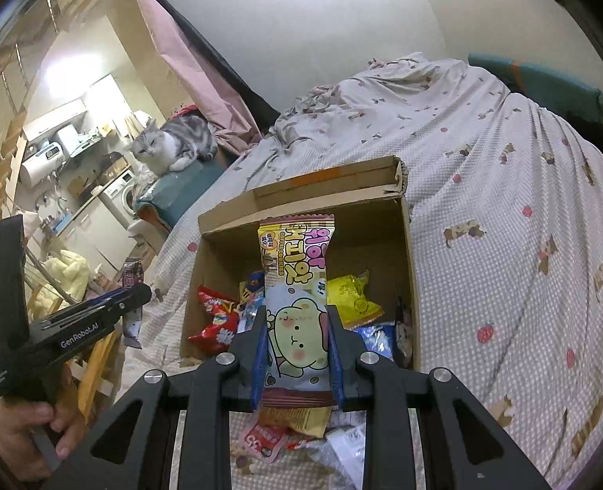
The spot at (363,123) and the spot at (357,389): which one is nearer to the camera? the spot at (357,389)
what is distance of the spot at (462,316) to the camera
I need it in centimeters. about 23.9 centimetres
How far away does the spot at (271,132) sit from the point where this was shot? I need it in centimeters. about 116.1 centimetres
